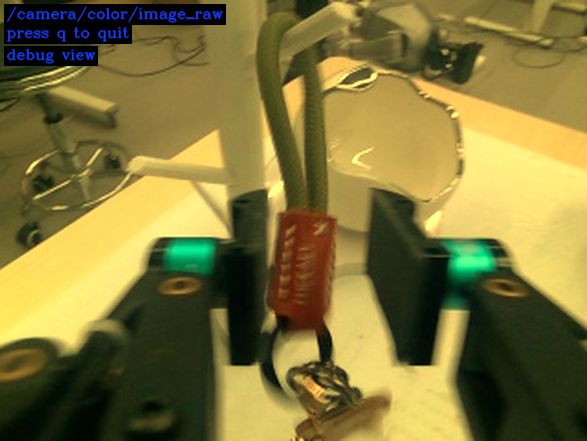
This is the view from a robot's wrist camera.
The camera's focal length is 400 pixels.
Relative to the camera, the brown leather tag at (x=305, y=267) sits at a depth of 95 mm.
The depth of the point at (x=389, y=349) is 273 mm.
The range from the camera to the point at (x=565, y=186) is 409 mm.
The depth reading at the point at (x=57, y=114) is 1030 mm.
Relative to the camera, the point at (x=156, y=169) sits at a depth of 198 mm.
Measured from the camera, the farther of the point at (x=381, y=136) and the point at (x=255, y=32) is the point at (x=381, y=136).
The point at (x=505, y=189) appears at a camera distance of 399 mm.
